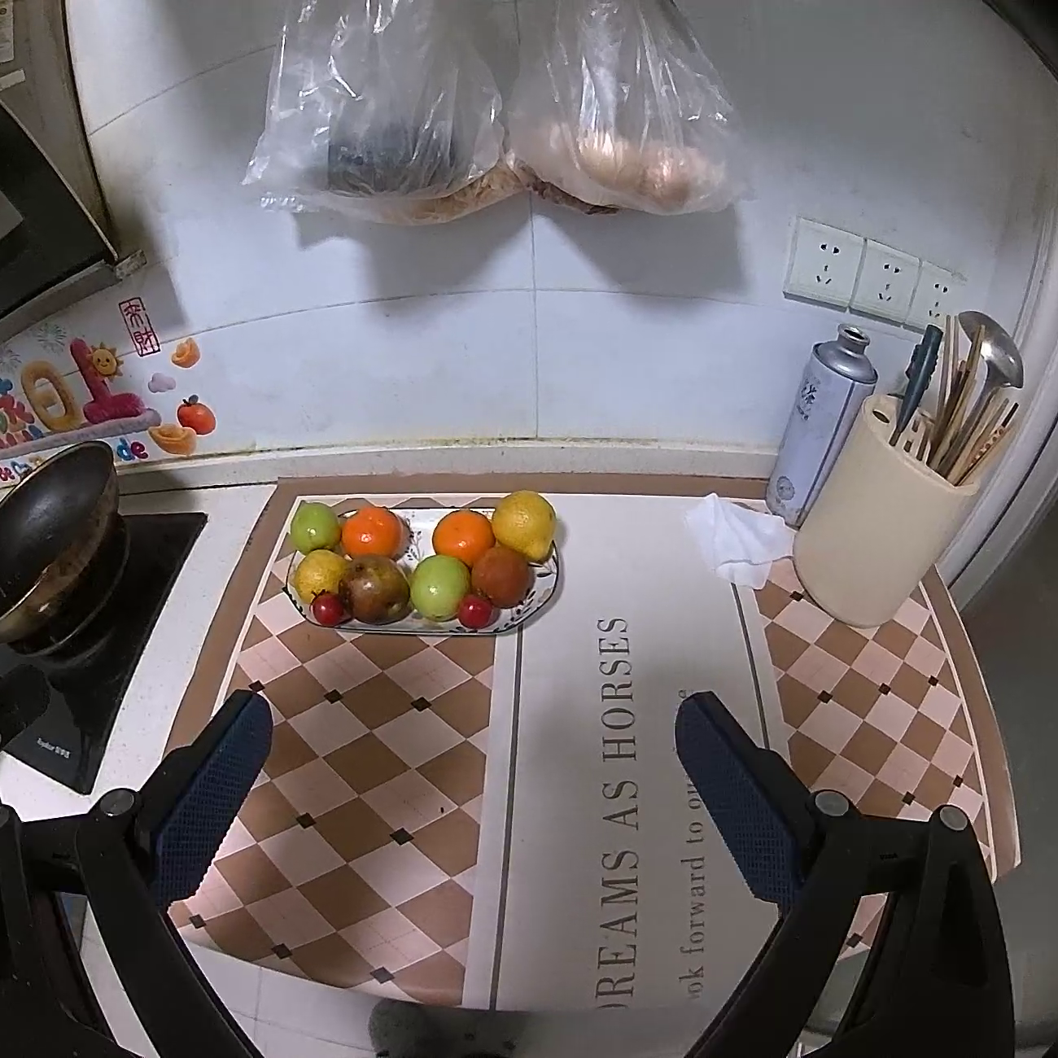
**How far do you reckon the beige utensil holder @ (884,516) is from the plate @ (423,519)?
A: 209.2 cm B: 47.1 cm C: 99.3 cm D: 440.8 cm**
B

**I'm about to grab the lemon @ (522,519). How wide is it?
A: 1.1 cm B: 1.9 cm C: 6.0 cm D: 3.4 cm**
C

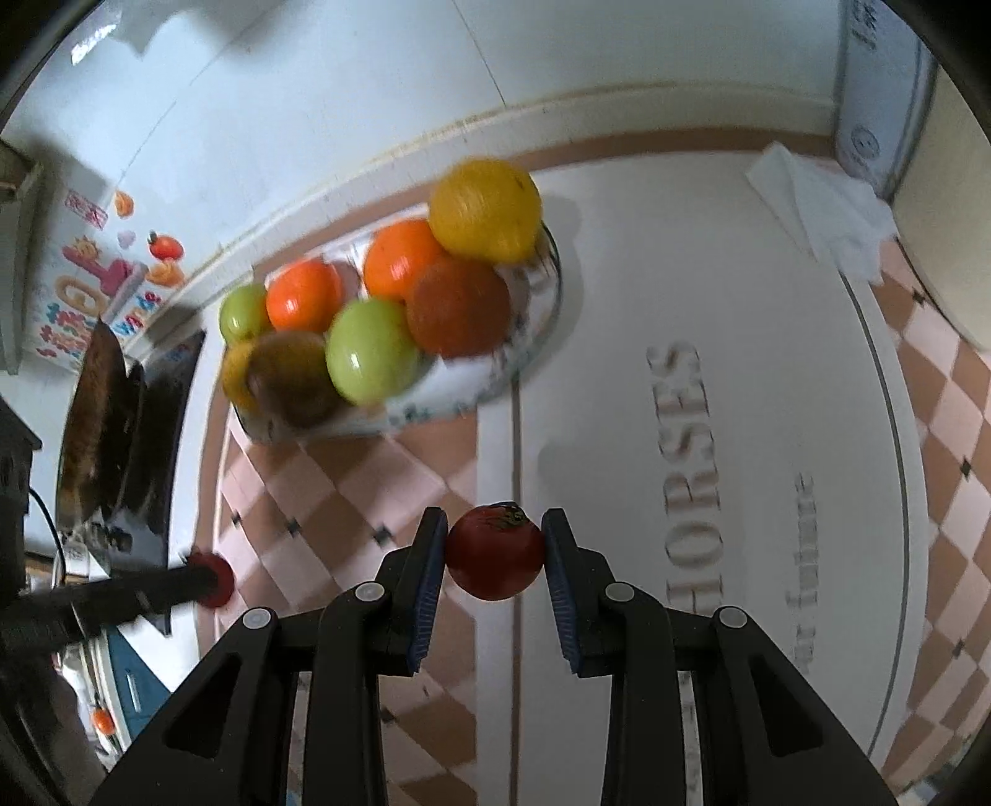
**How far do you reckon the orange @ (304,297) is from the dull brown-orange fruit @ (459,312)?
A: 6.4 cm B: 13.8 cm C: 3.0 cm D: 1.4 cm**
B

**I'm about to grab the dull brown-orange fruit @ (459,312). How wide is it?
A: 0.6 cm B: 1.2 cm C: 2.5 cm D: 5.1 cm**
D

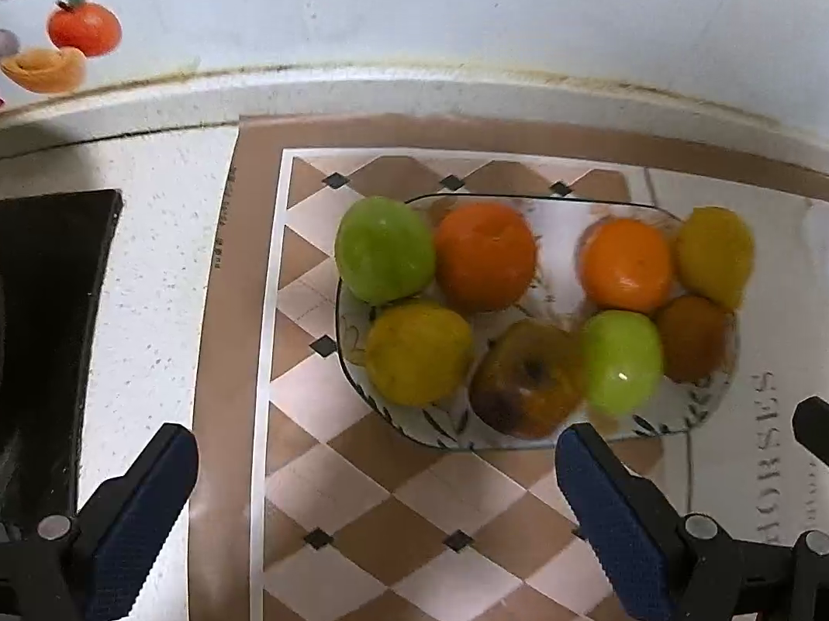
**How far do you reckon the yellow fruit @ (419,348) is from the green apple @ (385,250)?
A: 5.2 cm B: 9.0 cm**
A

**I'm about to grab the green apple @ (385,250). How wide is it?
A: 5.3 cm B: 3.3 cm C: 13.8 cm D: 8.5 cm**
A

